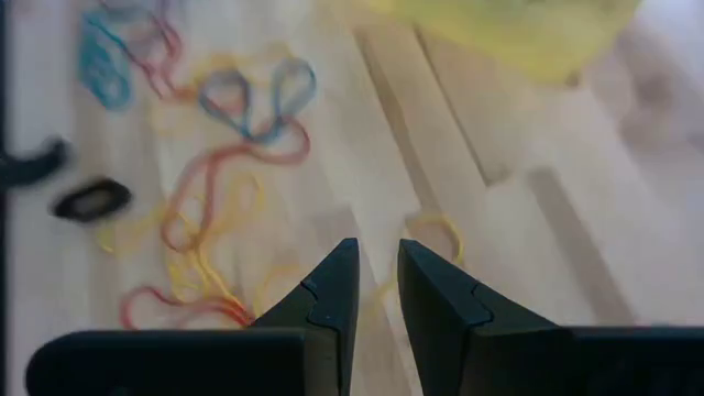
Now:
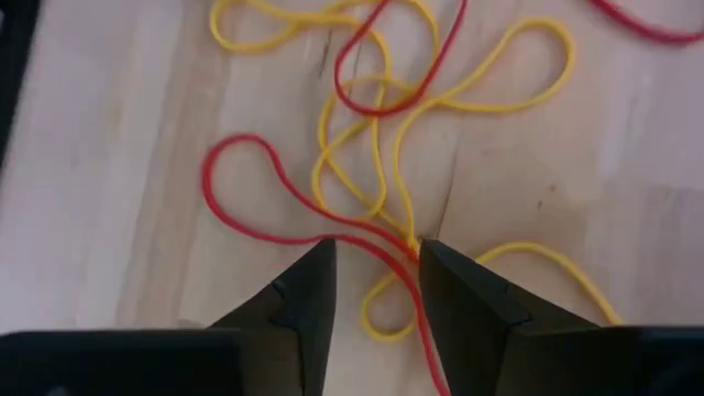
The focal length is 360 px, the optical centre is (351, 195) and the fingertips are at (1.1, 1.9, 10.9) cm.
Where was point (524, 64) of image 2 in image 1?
[244, 198]
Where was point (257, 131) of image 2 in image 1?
[144, 282]
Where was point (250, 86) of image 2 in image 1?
[132, 265]
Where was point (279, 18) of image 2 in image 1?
[133, 228]
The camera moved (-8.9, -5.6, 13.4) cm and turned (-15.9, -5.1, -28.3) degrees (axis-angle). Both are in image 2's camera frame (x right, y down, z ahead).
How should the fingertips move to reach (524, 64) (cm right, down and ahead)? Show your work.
In image 1: (244, 198)
Lens distortion: small
With the camera's turn undone = (244, 198) rotated by (15.9, 5.1, 28.3) degrees = (309, 55)
Disparity in x = 309 - 524 = -215 px
Pixels from centre = 309 - 351 = -42 px
Depth = (focal length * move right - pixels from centre * move ahead) / disparity = (360 * (-8.9) - (-42) * 13.4) / (-215) = (-3204 - (-562.8)) / (-215) = -2641.2 / (-215) = 12.3 cm
Right of the camera = (x - centre x) * depth / focal length = (524 - 351) * 12.3 / 360 = 5.9 cm
Down from the camera = (y - centre y) * depth / focal length = (64 - 195) * 12.3 / 360 = -4.5 cm
Offset = (right, down, depth) - fingertips = (5.9, -4.5, 12.3) - (1.1, 1.9, 10.9) = (4.8, -6.4, 1.4) cm
If I closed now, would that point be between the fingertips? no
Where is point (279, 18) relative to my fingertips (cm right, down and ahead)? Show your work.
In image 1: (133, 228)
Lens distortion: small
With the camera's turn undone = (133, 228) rotated by (15.9, 5.1, 28.3) degrees = (198, 31)
Disparity in x = 198 - 279 = -81 px
Pixels from centre = 198 - 351 = -153 px
Depth = (focal length * move right - pixels from centre * move ahead) / disparity = (360 * (-8.9) - (-153) * 13.4) / (-81) = (-3204 - (-2050.2)) / (-81) = -1153.8 / (-81) = 14.2 cm
Right of the camera = (x - centre x) * depth / focal length = (279 - 351) * 14.2 / 360 = -2.8 cm
Down from the camera = (y - centre y) * depth / focal length = (18 - 195) * 14.2 / 360 = -7.0 cm
Offset = (right, down, depth) - fingertips = (-2.8, -7.0, 14.2) - (1.1, 1.9, 10.9) = (-3.9, -8.9, 3.3) cm
If I closed now, would that point be between the fingertips? no
